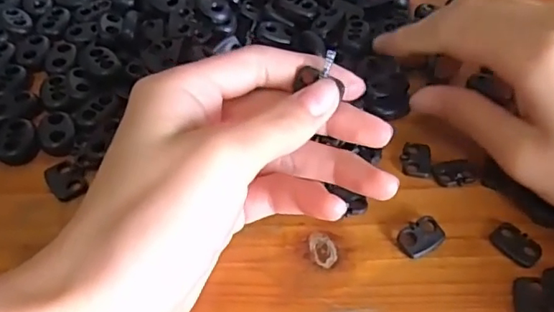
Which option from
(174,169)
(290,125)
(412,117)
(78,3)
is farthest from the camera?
(78,3)

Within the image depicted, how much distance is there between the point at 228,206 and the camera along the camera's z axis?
6.45 inches

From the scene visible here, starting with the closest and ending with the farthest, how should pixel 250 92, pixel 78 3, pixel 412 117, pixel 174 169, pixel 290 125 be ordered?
pixel 174 169
pixel 290 125
pixel 250 92
pixel 412 117
pixel 78 3

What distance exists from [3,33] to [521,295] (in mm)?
261

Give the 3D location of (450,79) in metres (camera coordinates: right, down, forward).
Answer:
(0.080, -0.035, 0.253)

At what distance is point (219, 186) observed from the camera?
161mm

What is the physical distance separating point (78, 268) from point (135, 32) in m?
0.148

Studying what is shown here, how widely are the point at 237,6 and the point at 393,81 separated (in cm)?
9.1

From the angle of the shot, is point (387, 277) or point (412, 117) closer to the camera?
point (387, 277)

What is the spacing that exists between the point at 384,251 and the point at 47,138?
0.146 m

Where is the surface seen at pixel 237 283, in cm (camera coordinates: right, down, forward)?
(-1.4, 4.6, 20.2)

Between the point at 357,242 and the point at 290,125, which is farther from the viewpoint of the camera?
the point at 357,242

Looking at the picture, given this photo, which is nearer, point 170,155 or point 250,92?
point 170,155

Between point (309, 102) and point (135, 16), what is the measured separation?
121mm

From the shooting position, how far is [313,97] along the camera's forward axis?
0.191 metres

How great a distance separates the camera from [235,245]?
211 mm

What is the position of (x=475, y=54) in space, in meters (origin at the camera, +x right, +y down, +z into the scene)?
(0.074, -0.037, 0.202)

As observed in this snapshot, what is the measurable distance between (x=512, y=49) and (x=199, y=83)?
10.7 centimetres

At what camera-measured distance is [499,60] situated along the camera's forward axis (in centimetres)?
19.3

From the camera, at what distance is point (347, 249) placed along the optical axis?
211 millimetres

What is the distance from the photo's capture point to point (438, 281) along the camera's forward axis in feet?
0.668

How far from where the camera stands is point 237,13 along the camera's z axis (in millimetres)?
284

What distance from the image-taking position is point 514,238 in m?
0.213
